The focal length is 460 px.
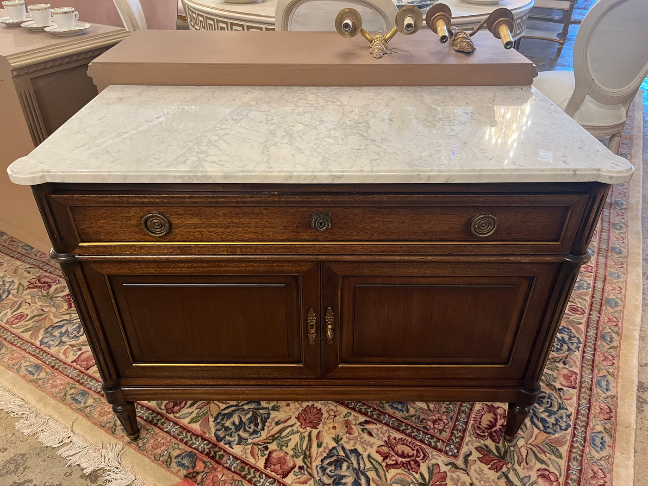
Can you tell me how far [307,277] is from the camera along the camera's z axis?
99 centimetres

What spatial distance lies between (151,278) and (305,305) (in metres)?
0.34

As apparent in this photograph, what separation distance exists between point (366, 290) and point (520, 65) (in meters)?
0.71

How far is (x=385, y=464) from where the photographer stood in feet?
4.12

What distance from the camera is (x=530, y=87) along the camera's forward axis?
3.93 feet

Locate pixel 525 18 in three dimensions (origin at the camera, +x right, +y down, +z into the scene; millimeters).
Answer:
(1022, -1139, 2316)

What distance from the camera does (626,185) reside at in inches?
96.5

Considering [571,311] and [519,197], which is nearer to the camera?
[519,197]

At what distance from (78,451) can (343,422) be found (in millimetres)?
749

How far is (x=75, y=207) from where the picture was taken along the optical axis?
2.91 ft

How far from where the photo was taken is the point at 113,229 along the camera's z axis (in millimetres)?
915

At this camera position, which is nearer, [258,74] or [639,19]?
[258,74]

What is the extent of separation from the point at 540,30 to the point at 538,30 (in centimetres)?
5

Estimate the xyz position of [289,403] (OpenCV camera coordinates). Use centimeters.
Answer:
(-11, 50, 141)

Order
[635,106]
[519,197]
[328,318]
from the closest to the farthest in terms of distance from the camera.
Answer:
1. [519,197]
2. [328,318]
3. [635,106]

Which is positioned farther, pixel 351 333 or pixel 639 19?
pixel 639 19

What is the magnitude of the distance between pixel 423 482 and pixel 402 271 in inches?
24.8

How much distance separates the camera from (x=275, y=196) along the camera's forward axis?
0.87m

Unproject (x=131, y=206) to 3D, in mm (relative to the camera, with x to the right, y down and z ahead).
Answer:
(-374, -71, 885)

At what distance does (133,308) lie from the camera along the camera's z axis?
1.04 metres

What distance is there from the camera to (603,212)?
2.21 m

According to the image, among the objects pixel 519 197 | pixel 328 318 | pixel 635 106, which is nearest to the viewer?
pixel 519 197

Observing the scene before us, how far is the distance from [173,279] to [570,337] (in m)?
1.38
